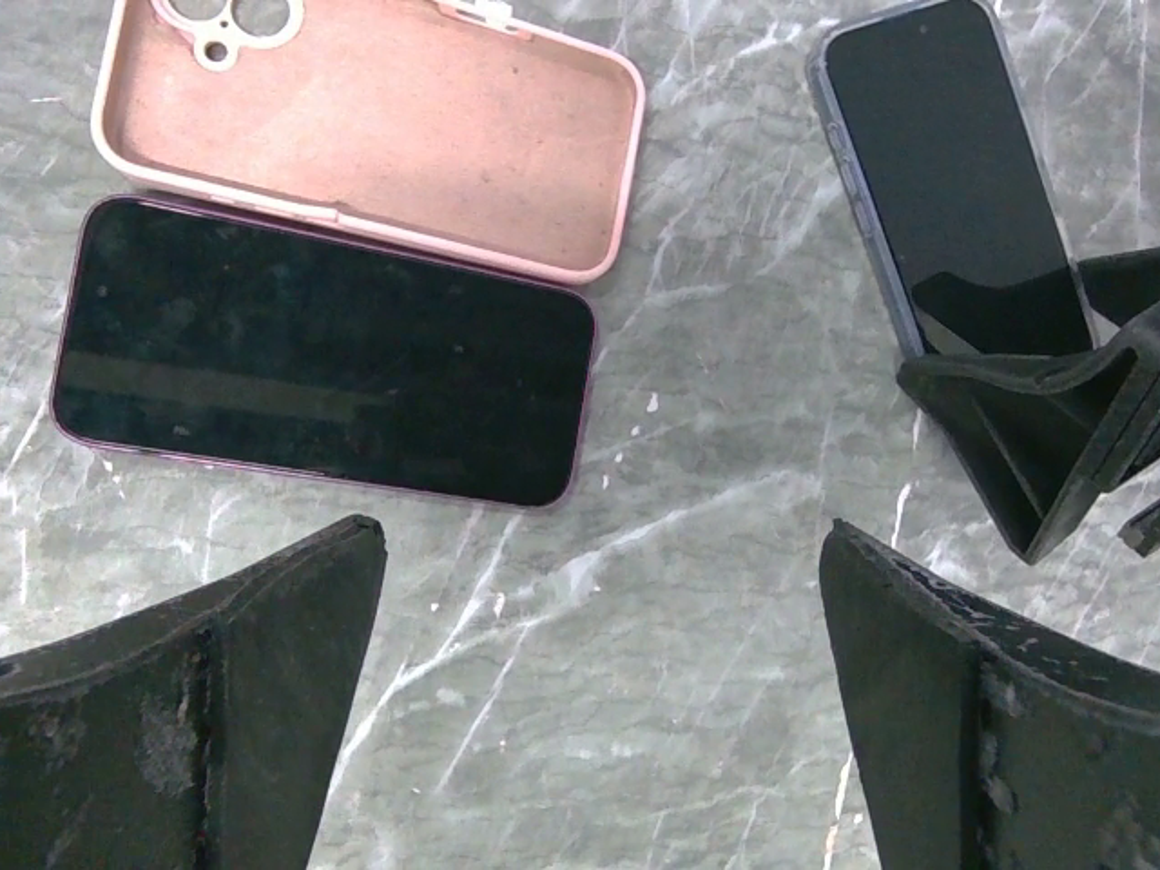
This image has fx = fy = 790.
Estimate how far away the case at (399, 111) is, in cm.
22.6
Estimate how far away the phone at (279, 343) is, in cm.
22.2
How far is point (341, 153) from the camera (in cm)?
23.5
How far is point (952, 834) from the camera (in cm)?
8.8
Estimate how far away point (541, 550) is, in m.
0.254
